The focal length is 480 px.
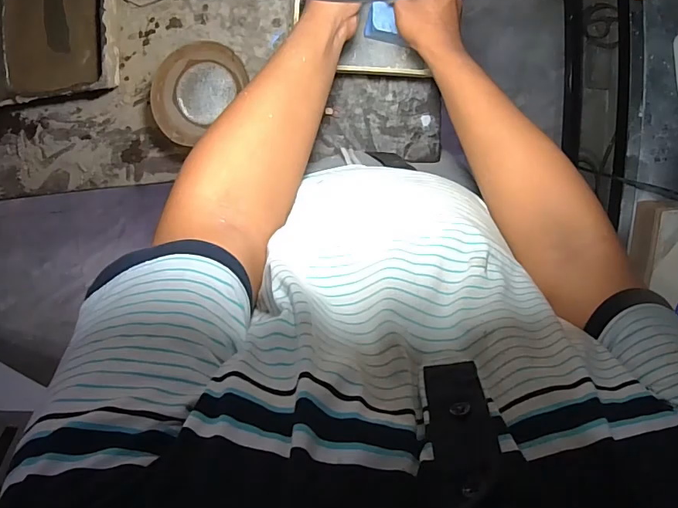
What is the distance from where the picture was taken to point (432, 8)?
1.449 ft

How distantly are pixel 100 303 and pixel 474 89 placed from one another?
373mm

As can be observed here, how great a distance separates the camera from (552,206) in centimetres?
37.3

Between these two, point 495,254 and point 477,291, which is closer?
point 477,291

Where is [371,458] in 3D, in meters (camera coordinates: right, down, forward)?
(0.015, 0.093, 0.202)

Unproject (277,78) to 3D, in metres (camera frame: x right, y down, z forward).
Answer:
(-0.055, -0.156, 0.401)

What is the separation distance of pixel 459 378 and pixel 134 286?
0.199 m

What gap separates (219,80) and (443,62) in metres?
0.287

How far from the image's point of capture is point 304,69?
1.377ft

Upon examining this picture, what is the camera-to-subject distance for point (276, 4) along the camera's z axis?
0.563m

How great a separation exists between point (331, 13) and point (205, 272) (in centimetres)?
31.4

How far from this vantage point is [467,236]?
0.351 m

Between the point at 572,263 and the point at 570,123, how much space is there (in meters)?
1.122

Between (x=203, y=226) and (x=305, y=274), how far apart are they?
0.257 ft

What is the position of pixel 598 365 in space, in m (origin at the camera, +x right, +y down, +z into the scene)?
(0.154, 0.068, 0.248)

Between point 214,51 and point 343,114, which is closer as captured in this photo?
point 214,51

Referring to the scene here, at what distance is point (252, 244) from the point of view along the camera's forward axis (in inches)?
13.59

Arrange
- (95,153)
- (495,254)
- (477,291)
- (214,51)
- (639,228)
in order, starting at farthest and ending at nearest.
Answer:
(639,228) > (95,153) > (214,51) > (495,254) > (477,291)

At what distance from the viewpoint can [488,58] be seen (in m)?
1.314

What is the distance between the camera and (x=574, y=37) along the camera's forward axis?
3.922 ft

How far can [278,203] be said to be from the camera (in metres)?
0.398

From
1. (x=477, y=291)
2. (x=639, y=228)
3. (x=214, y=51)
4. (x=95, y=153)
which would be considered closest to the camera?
(x=477, y=291)

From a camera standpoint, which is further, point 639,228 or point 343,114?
point 639,228
